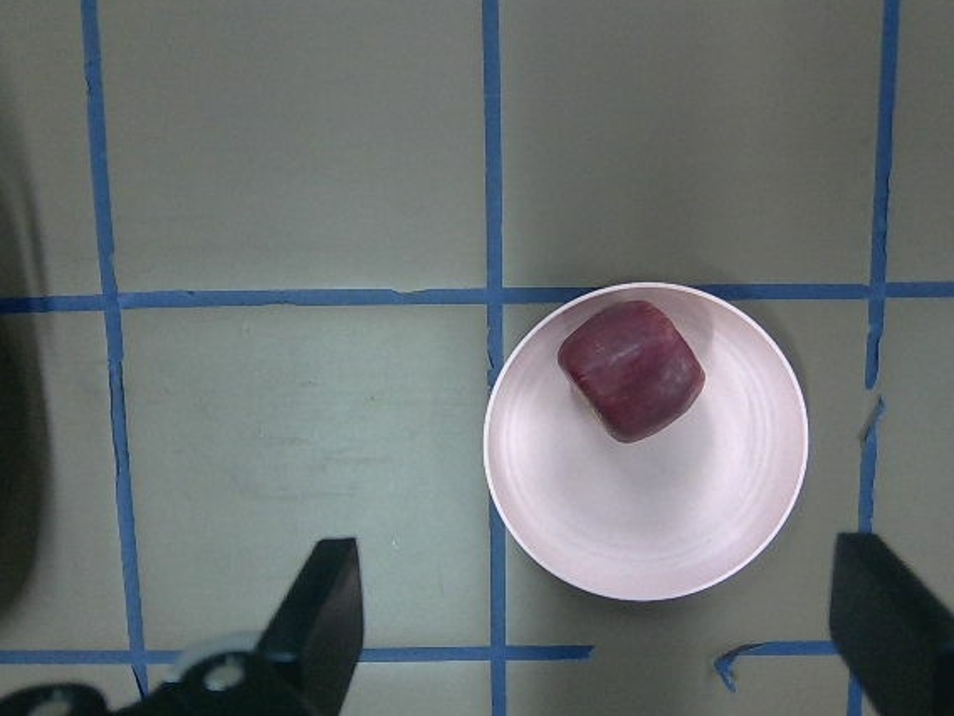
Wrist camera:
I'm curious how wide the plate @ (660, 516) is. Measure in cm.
It measures about 19.5 cm.
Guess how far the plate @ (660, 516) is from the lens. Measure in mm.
I'd say 505 mm.
